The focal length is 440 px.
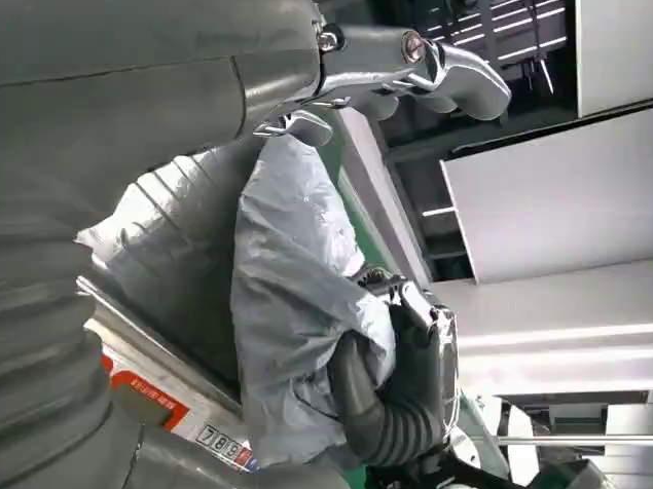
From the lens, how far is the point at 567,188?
2355 millimetres

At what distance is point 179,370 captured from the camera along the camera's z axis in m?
0.270

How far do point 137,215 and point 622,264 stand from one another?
2.919 meters

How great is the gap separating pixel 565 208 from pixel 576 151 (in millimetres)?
332

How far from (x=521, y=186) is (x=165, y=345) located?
2.493m

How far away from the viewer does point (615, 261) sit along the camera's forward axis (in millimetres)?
2517

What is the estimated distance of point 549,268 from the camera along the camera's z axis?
2663 mm

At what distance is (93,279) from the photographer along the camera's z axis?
0.220m

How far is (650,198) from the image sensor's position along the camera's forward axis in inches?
89.13

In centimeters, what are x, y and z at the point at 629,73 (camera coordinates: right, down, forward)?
(140.8, -79.5, 199.8)

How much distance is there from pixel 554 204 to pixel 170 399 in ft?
8.440

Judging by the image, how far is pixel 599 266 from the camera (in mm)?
2571

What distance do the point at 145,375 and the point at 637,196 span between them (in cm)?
269.6

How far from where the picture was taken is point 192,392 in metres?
0.281

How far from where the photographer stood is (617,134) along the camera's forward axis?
2.143 metres

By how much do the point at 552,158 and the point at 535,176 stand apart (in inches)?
4.94

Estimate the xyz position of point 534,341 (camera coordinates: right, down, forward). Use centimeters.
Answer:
(119.5, 55.9, 249.7)

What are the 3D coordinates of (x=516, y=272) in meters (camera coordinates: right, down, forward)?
(1.199, 0.179, 2.745)
